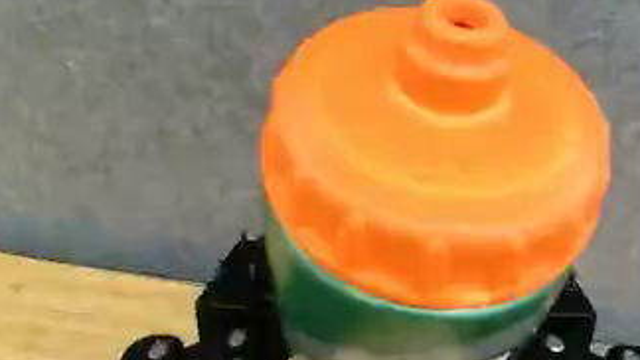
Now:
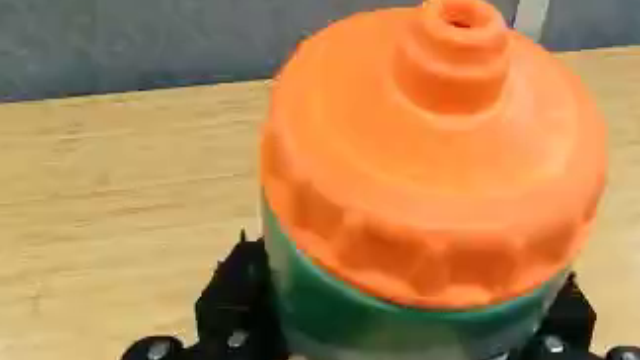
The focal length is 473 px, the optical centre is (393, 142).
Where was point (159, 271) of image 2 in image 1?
out of view
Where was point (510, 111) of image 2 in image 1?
moved
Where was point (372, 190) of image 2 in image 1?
moved
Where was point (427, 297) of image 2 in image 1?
moved
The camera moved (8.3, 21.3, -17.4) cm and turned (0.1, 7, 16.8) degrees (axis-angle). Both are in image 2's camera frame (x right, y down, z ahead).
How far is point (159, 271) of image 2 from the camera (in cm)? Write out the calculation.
Match in image 1: out of view, so can't triangulate
Estimated depth: about 34.1 cm
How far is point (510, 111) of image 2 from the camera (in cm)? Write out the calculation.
Match in image 1: it moved, so can't triangulate
Estimated depth: about 7.9 cm
